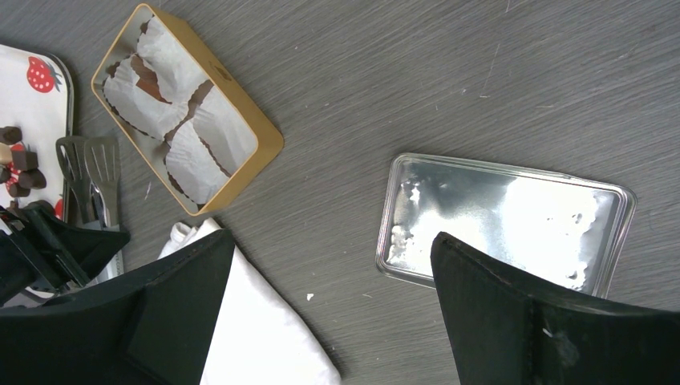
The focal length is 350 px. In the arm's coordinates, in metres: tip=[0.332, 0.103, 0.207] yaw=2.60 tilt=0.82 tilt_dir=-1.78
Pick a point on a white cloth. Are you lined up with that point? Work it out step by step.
White cloth: at (265, 350)
Where the gripper would land if lowered vertically: (399, 193)
Error right in the picture ≈ -0.142 m
Error up in the picture ≈ -0.177 m
Picture right, in the arm's axes = (cos(yaw), sin(yaw)) = (cos(2.60), sin(2.60)) = (-0.857, 0.516)
Picture up, in the arm's axes = (-sin(yaw), cos(yaw)) = (-0.516, -0.857)
Move = error right × picture right + error up × picture up = -0.142 × (-0.857, 0.516) + (-0.177) × (-0.516, -0.857) = (0.213, 0.078) m
Target = tip + move = (0.332, 0.103) + (0.213, 0.078) = (0.545, 0.181) m
Distance to move = √(0.213² + 0.078²) = 0.227 m
Lined up (within 0.02 m)? 0.227 ≥ 0.02, so no
